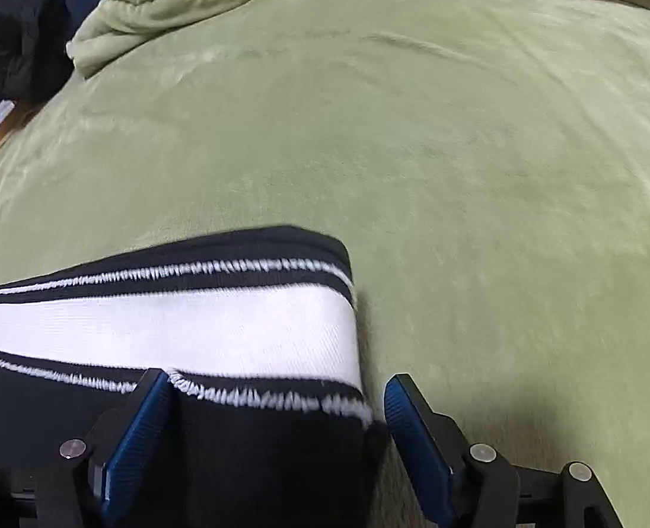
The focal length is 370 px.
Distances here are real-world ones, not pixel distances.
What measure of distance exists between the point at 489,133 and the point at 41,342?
25.5cm

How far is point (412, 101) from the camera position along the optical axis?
0.692 feet

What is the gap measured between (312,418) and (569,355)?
103 millimetres

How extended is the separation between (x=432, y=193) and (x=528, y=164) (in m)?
0.058

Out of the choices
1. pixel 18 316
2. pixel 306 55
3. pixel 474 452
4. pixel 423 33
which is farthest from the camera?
pixel 306 55

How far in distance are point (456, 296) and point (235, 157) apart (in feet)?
0.538

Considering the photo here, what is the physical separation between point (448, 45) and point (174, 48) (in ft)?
1.263

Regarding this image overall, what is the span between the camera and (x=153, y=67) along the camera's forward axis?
409 millimetres

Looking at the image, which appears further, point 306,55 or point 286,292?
point 306,55

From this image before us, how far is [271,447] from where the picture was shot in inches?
3.46

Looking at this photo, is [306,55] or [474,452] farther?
[306,55]

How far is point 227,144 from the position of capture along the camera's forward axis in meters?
0.241

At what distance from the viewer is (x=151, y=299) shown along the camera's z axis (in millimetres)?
117

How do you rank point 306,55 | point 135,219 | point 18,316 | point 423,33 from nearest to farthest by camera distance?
1. point 18,316
2. point 135,219
3. point 423,33
4. point 306,55

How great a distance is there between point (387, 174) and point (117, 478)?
6.86 inches

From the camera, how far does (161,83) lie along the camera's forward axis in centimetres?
35.8

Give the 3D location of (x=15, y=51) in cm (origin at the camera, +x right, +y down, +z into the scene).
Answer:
(-65.3, -49.1, 48.3)

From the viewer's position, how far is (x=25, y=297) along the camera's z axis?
0.465 ft

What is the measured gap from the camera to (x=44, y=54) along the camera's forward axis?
54.7 cm

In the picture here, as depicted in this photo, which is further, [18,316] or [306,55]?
[306,55]

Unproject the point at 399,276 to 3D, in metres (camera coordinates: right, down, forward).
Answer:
(0.032, 0.005, 0.155)

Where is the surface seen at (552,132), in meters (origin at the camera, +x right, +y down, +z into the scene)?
(0.133, -0.076, 0.171)

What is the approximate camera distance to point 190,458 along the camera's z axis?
91mm
